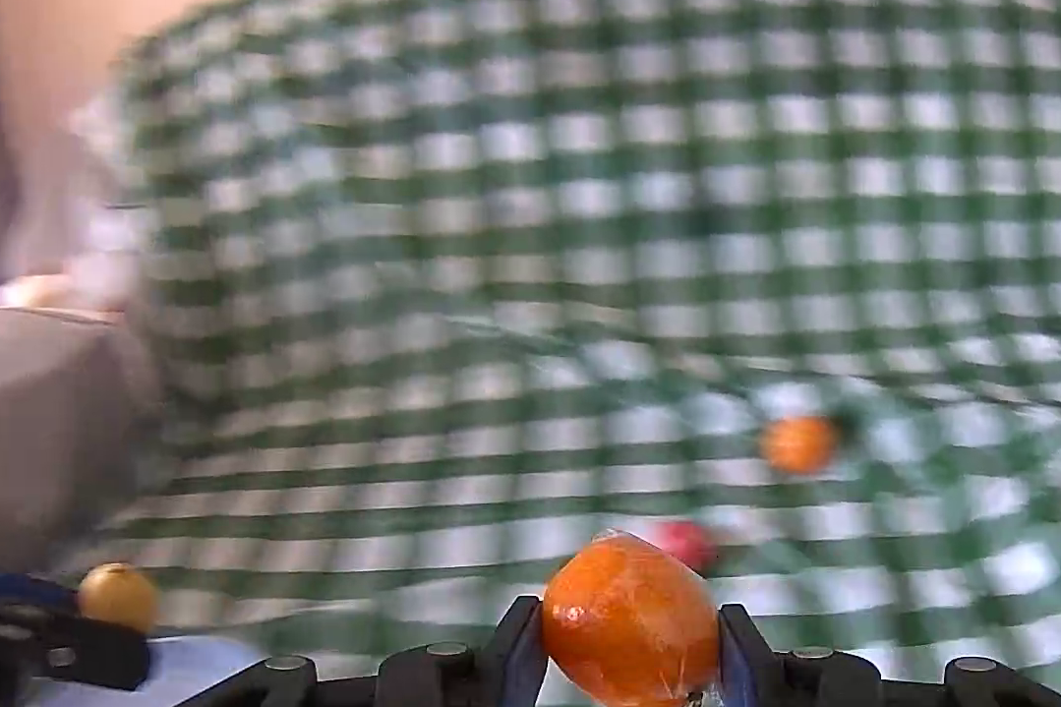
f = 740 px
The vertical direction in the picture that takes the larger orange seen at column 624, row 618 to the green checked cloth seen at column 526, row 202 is up.
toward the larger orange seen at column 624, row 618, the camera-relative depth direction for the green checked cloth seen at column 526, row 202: closer
